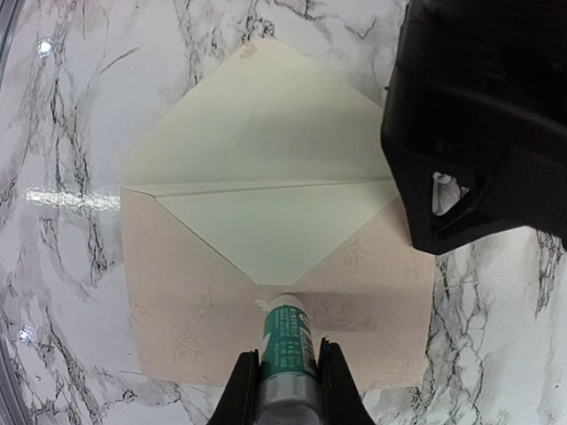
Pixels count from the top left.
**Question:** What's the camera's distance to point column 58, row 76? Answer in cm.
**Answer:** It's 14.9 centimeters away.

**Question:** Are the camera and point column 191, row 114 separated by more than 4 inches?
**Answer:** Yes

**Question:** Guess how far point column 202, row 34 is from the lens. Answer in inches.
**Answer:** 5.5 inches, roughly.

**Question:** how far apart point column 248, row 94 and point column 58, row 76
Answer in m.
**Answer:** Around 0.130 meters.

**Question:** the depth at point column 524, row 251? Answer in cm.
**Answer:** 13.3 centimeters.

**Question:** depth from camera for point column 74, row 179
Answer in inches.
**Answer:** Point column 74, row 179 sits about 5.9 inches away.

